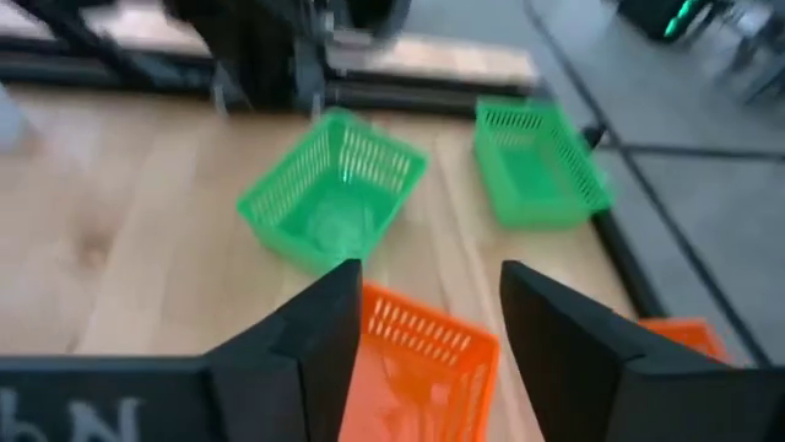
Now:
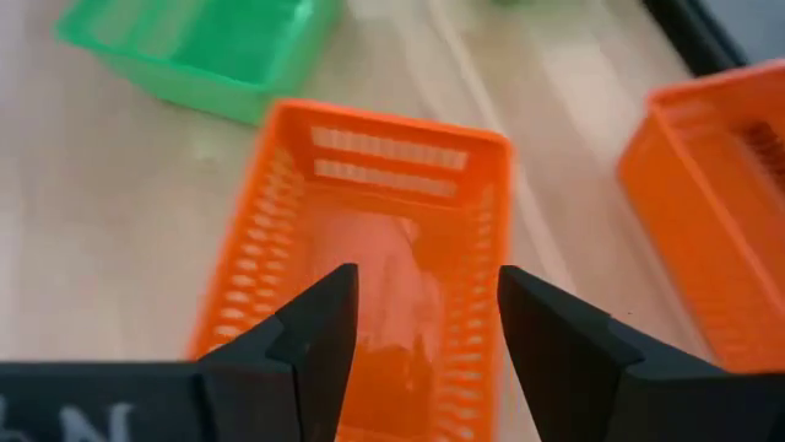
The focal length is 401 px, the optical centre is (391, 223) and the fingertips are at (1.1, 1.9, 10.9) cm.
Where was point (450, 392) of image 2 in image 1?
out of view
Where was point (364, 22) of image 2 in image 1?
[412, 223]
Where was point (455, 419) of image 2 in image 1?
out of view
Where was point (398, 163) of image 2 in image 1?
[421, 334]
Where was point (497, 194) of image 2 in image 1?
[486, 372]
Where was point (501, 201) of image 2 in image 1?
[488, 378]
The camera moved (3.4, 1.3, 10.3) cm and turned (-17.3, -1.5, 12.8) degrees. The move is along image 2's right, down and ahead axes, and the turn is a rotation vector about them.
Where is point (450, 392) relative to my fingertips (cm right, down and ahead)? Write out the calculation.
Same point in image 1: out of view, so can't triangulate
Estimated depth: about 17.3 cm
Right of the camera = (x - centre x) * depth / focal length = (450 - 391) * 17.3 / 401 = 2.5 cm
Down from the camera = (y - centre y) * depth / focal length = (392 - 223) * 17.3 / 401 = 7.3 cm
Offset = (right, down, depth) - fingertips = (2.5, 7.3, 17.3) - (1.1, 1.9, 10.9) = (1.4, 5.4, 6.4) cm
Between the fingers? no
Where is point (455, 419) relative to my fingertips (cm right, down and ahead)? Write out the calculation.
Same point in image 1: out of view, so can't triangulate
Estimated depth: about 16.3 cm
Right of the camera = (x - centre x) * depth / focal length = (455 - 391) * 16.3 / 401 = 2.6 cm
Down from the camera = (y - centre y) * depth / focal length = (419 - 223) * 16.3 / 401 = 8.0 cm
Offset = (right, down, depth) - fingertips = (2.6, 8.0, 16.3) - (1.1, 1.9, 10.9) = (1.5, 6.1, 5.4) cm
Between the fingers? no
